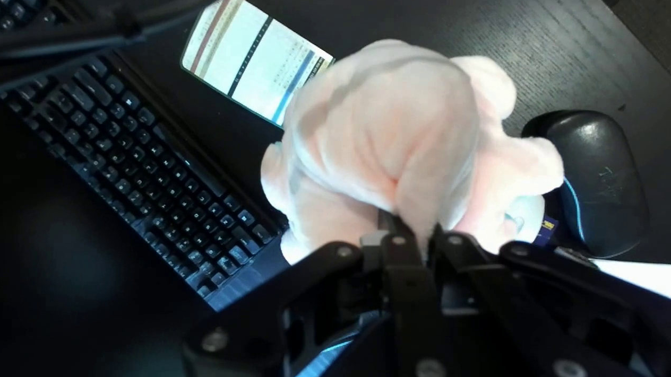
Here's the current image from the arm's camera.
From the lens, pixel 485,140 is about 6 in away.
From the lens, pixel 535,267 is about 4 in away.
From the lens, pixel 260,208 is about 18 in away.
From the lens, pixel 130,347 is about 21 in away.
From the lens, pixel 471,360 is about 3 in away.
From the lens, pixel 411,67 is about 6 in away.
